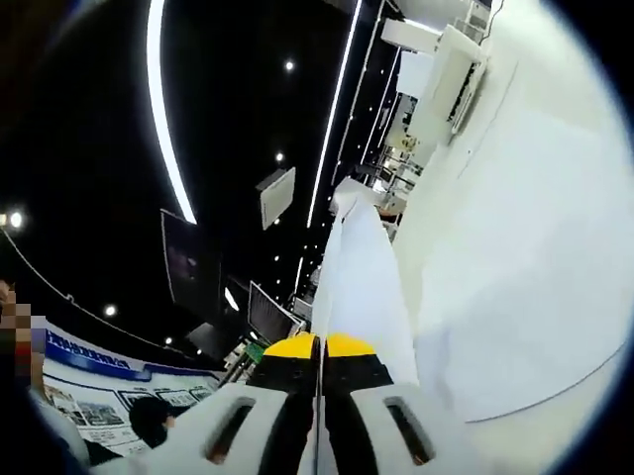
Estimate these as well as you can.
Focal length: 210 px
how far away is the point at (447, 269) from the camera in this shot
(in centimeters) The point at (447, 269) sits about 22.3 centimeters away.
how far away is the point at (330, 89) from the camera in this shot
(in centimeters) The point at (330, 89) sits about 323.7 centimeters away.
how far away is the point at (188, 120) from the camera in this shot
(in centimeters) The point at (188, 120) sits about 159.1 centimeters away.
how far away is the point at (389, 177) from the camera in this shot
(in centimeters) The point at (389, 177) sits about 325.8 centimeters away.
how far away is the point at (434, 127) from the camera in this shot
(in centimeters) The point at (434, 127) sits about 51.0 centimeters away.
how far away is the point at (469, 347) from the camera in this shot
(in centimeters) The point at (469, 347) sits about 10.9 centimeters away.
